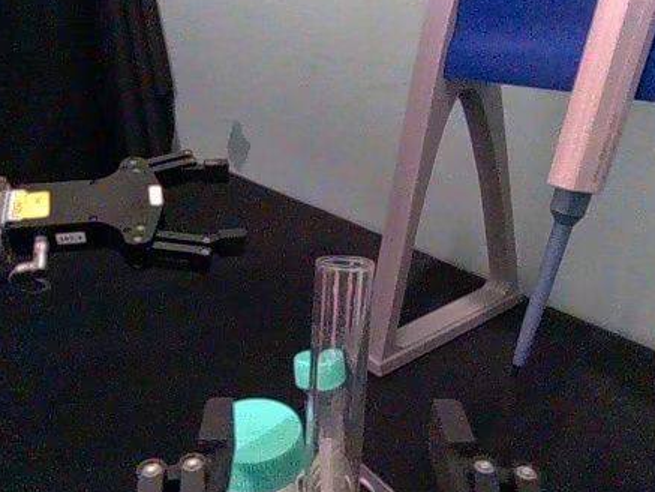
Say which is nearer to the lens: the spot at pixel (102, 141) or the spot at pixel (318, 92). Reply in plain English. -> The spot at pixel (318, 92) is closer.
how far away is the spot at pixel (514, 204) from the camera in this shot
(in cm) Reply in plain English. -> 51.4 cm or so.
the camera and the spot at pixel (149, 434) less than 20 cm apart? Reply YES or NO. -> NO.
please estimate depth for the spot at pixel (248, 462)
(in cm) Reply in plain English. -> Roughly 18.9 cm.
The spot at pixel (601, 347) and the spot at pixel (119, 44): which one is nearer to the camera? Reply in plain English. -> The spot at pixel (601, 347) sits closer.
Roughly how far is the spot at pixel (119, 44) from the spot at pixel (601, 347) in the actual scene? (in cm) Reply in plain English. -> The distance is about 81.1 cm.
